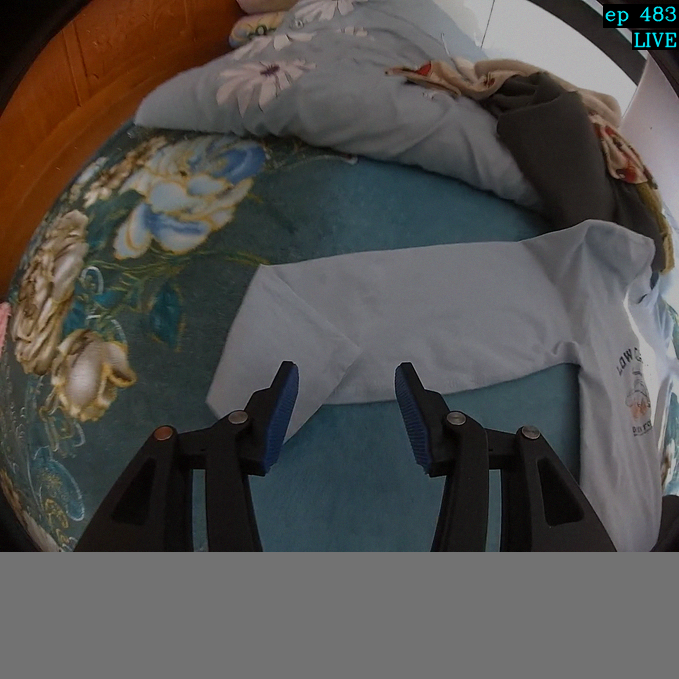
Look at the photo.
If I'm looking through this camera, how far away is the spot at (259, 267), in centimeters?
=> 17.7 centimeters
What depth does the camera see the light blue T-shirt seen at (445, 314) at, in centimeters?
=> 16.9 centimeters
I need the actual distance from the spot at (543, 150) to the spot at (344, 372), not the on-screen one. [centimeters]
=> 28.7 centimeters
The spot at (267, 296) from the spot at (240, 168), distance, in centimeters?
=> 15.4 centimeters
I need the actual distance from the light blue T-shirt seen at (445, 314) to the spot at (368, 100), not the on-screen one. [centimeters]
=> 22.2 centimeters
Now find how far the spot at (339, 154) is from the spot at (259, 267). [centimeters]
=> 15.3 centimeters
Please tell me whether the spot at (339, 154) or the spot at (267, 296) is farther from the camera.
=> the spot at (339, 154)
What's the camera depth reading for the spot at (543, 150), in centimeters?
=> 17.6 centimeters
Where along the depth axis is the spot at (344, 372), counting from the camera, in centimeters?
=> 14.9 centimeters
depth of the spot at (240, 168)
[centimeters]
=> 22.9 centimeters
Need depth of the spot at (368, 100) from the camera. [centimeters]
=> 21.0 centimeters
